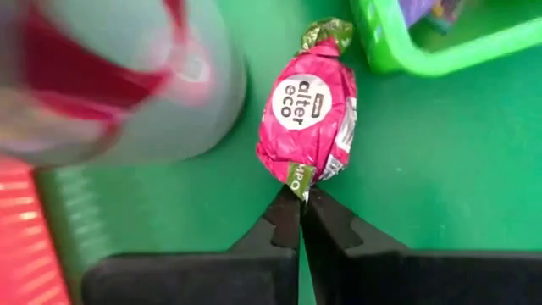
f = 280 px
How wide is the pink foil-wrapped candy at pixel [306, 114], so I know how far to open the claw?
About 32 mm
The pink foil-wrapped candy at pixel [306, 114] is how far from the green tray at pixel [423, 42]?
About 61 mm
Can u tell how long the pink foil-wrapped candy at pixel [306, 114] is
About 66 mm
What's the camera depth reading for the pink foil-wrapped candy at pixel [306, 114]?
About 95 mm
